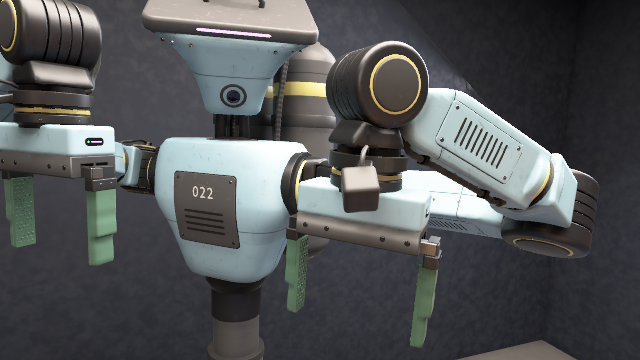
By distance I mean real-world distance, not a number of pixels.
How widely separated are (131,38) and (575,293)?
275.3 cm

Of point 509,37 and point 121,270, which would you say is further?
point 509,37

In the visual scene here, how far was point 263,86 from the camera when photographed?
690 millimetres

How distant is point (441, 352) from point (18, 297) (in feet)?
6.886

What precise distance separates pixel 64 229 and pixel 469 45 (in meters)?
2.073

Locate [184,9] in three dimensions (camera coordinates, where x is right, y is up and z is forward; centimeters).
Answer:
(-21.6, 27.2, 62.4)

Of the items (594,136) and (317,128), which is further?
(594,136)

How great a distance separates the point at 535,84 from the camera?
2295mm

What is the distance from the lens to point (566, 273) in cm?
245.2

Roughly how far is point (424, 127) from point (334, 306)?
1785 millimetres

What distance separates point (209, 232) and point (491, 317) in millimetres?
2237

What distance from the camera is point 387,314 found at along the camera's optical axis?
6.927 feet

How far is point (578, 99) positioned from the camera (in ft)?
7.771

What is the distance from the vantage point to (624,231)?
84.32 inches

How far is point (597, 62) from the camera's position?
7.426 ft

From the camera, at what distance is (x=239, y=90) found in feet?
2.244

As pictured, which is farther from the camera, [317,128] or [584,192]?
[317,128]

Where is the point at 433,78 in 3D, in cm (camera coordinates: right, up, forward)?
(58.7, 52.5, 202.4)

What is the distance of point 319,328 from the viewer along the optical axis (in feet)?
6.445

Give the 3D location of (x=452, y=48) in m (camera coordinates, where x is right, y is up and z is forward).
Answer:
(0.692, 0.687, 2.044)

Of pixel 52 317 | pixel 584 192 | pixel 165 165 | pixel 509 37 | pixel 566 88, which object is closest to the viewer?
pixel 584 192

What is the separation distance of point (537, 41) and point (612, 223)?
1.115 meters

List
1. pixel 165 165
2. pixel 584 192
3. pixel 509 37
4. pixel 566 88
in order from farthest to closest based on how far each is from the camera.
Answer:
pixel 566 88 > pixel 509 37 > pixel 165 165 > pixel 584 192
